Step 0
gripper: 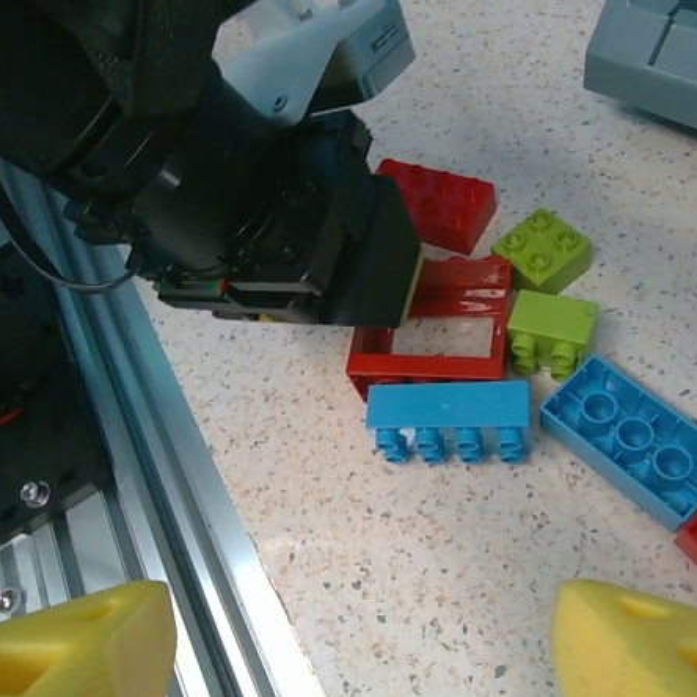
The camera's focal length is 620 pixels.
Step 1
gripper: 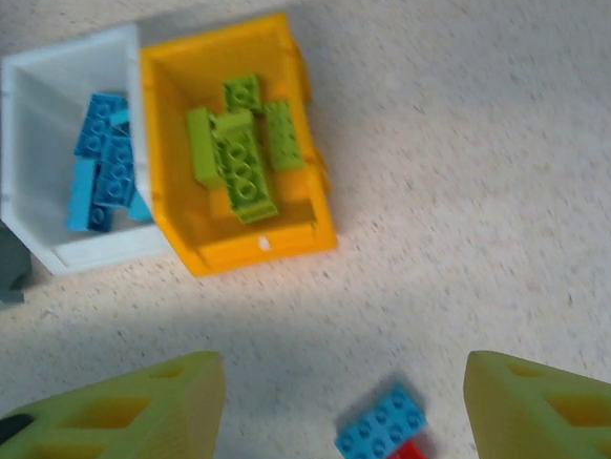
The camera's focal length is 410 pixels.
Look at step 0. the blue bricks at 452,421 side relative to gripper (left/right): right
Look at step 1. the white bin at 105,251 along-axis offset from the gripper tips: 21.7 cm
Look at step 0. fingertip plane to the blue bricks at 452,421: 13.6 cm
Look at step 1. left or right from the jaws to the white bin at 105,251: left
